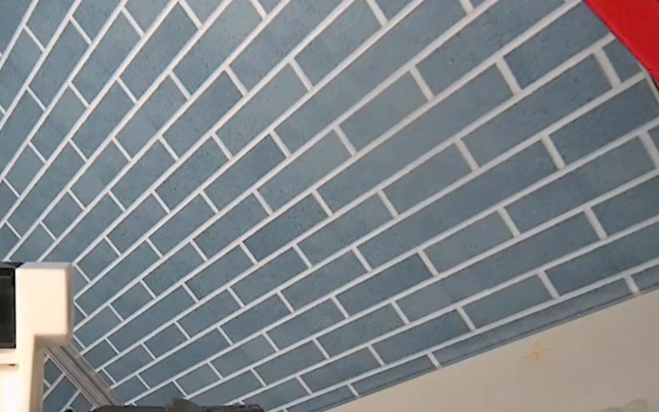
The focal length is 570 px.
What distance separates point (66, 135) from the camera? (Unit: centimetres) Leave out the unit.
76.5

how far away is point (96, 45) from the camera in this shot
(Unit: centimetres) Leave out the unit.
70.3

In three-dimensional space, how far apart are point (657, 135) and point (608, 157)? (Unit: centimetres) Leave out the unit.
3.7

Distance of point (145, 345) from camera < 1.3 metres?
yep

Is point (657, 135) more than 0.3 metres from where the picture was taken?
yep

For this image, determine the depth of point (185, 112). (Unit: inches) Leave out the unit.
28.1

